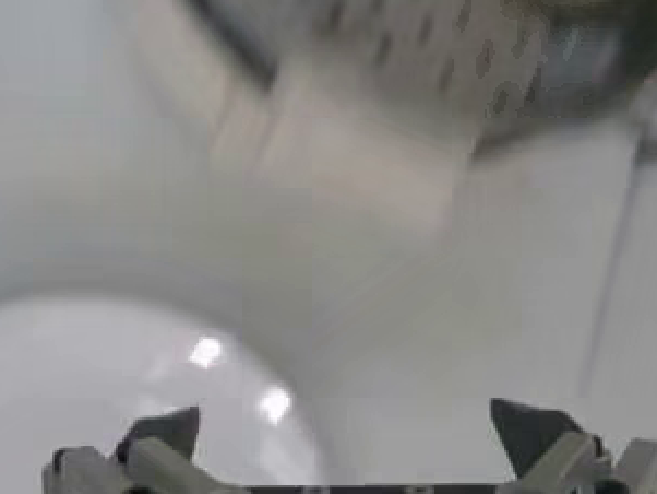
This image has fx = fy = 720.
closer: the spot at pixel (324, 162) or the spot at pixel (348, 377): the spot at pixel (324, 162)
closest between the spot at pixel (614, 25) and the spot at pixel (249, 195): the spot at pixel (614, 25)
depth reading for the spot at pixel (631, 377): 56.8 centimeters
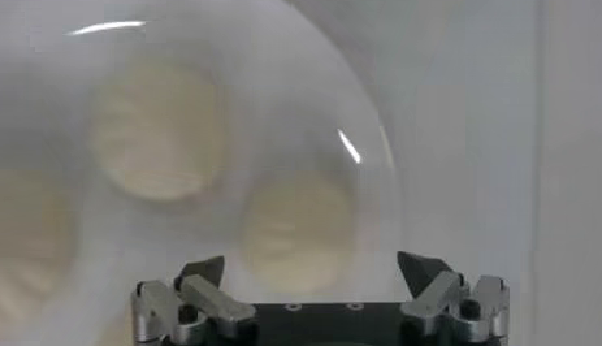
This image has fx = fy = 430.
closer: the spot at pixel (314, 286) or the spot at pixel (130, 167): the spot at pixel (130, 167)
closest between the spot at pixel (428, 133) and the spot at pixel (588, 332): the spot at pixel (428, 133)
depth reading for the spot at pixel (390, 173): 30.4 centimeters
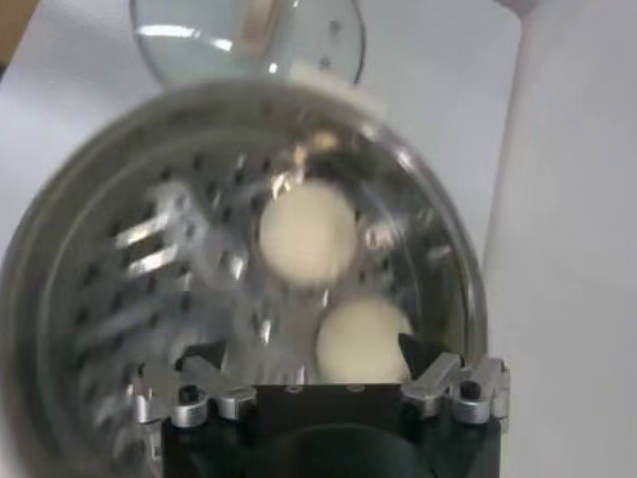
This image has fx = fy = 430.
closer: the spot at pixel (339, 72) or the spot at pixel (132, 130): the spot at pixel (132, 130)
closest between the spot at pixel (557, 200) and the spot at pixel (139, 342): the spot at pixel (139, 342)
depth reading for the spot at pixel (548, 147): 55.6 centimeters
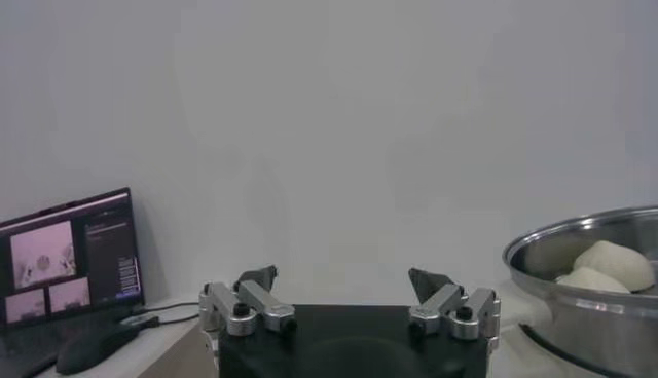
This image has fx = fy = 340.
depth reading for the spot at pixel (124, 265): 69.7 centimeters
